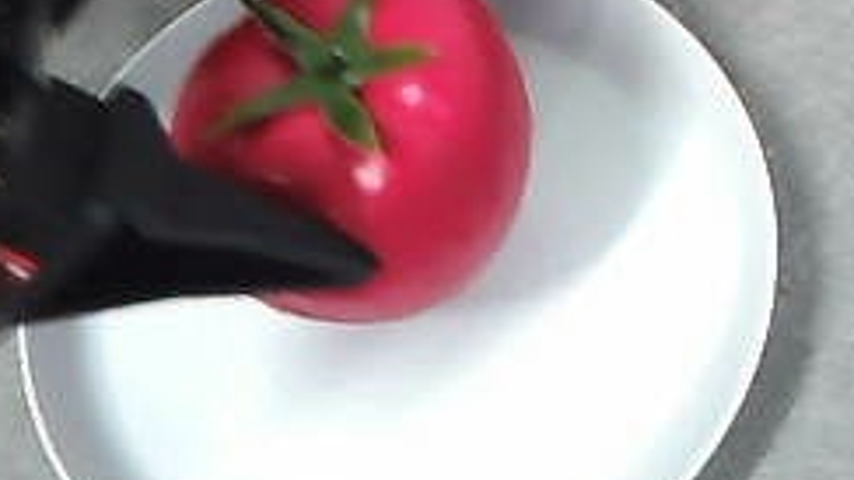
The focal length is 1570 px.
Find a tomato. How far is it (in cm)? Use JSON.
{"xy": [362, 96], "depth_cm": 31.9}
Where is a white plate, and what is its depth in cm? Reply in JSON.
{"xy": [418, 474], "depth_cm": 37.1}
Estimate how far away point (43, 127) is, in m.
0.277
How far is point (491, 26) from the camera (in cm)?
33.8
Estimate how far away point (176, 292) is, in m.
0.308
